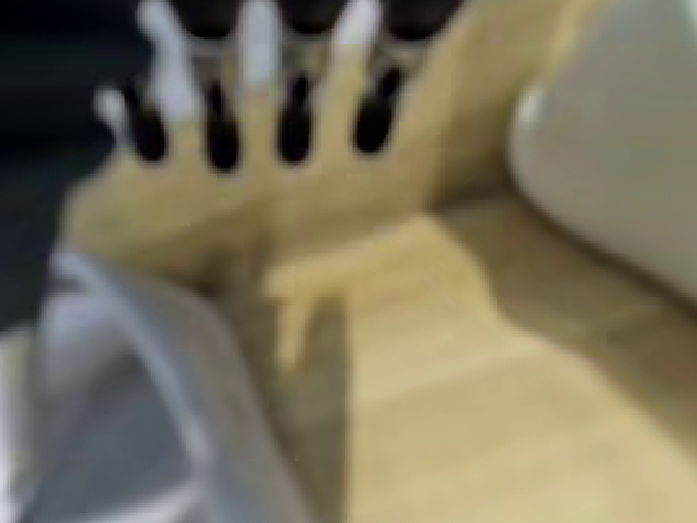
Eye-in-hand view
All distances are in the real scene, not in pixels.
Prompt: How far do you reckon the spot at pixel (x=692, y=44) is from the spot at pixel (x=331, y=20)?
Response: about 10 centimetres

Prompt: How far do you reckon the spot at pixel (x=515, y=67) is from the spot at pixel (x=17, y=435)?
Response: about 22 centimetres

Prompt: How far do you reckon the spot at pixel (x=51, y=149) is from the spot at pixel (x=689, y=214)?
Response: about 17 centimetres

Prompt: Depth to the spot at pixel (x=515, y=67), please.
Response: about 22 centimetres

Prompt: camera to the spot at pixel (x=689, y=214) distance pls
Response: about 16 centimetres

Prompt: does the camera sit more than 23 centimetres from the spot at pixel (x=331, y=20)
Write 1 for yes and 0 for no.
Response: 0

